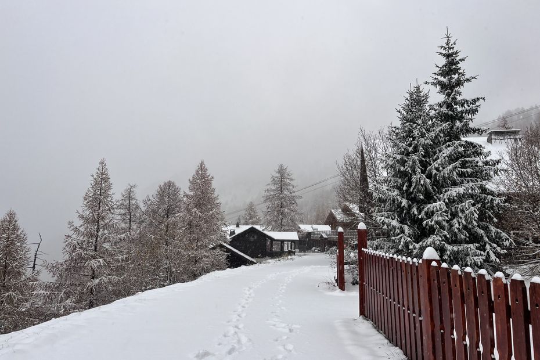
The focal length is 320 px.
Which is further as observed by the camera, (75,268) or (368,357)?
(75,268)

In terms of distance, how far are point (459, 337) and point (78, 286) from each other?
24.3 meters

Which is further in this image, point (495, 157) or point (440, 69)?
point (495, 157)

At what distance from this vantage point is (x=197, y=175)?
31812 mm

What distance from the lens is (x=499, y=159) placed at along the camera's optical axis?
12.0 metres

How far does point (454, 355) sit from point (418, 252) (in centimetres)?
791

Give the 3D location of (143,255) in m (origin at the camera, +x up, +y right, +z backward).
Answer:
(-5.72, -9.60, -24.14)

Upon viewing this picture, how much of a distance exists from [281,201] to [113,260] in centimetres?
3504

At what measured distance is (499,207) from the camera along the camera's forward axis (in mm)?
11617

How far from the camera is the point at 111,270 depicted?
22094 mm

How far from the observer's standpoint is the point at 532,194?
11414 millimetres

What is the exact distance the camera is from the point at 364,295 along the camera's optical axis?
651 cm

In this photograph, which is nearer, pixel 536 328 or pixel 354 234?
pixel 536 328

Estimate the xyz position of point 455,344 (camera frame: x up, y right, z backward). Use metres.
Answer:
(-1.64, 1.85, -3.17)

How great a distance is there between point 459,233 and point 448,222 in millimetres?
456

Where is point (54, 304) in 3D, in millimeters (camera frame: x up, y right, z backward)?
(-7880, -13611, -20094)

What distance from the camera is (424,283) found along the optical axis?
3.71 meters

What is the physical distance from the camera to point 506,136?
2816 centimetres

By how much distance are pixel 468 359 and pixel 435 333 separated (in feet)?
2.00

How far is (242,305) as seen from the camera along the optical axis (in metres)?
8.06

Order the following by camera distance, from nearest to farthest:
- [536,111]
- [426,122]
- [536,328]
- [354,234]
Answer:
1. [536,328]
2. [426,122]
3. [354,234]
4. [536,111]

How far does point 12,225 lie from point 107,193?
6858 mm

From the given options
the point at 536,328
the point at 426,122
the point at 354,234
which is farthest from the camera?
the point at 354,234
